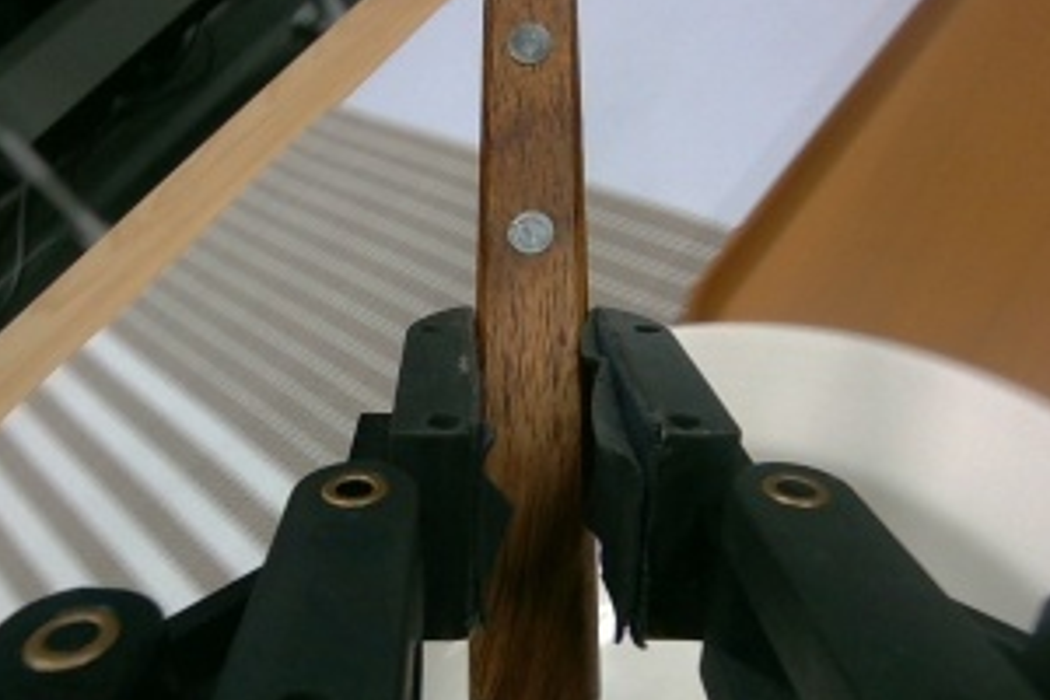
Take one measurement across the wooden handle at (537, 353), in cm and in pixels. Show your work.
Actual size: about 1.3 cm
Edges: (481, 353), (579, 353)
Size in pixels = 579 - 481 = 98 px
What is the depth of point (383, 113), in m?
0.36
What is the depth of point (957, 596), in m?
0.16
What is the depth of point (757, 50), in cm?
30.1
